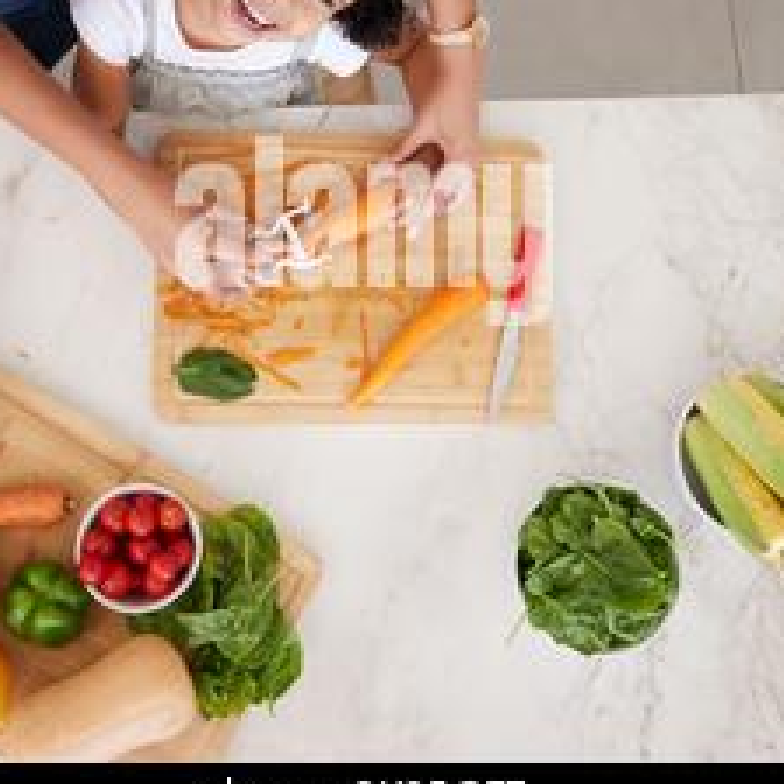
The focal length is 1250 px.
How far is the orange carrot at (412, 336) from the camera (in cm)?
110.1
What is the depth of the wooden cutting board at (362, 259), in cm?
111.6
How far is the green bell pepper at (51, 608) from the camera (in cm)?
100.3
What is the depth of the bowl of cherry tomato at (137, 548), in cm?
99.1
